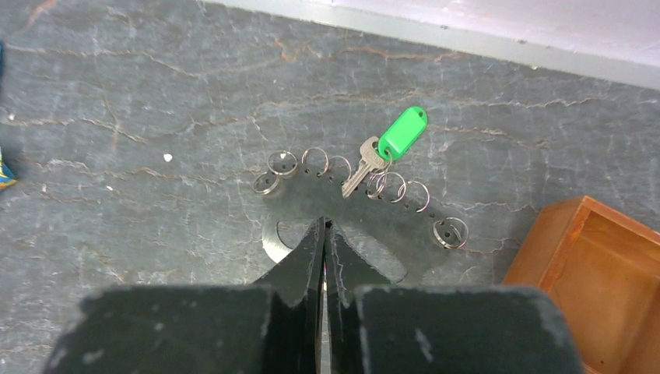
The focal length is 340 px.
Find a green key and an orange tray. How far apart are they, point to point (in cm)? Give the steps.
Green key: at (404, 132), depth ≈ 26.2 cm
Orange tray: at (588, 257), depth ≈ 23.5 cm
Difference in the image plane ≈ 15.5 cm
Depth difference = 26.2 - 23.5 = 2.7 cm
Total distance = √(difference in the image plane² + depth difference²) = √(15.5² + 2.7²) = 15.7 cm
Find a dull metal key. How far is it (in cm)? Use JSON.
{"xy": [372, 164], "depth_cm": 26.3}
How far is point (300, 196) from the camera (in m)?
0.265
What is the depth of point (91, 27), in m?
0.314
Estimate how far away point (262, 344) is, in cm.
3.2
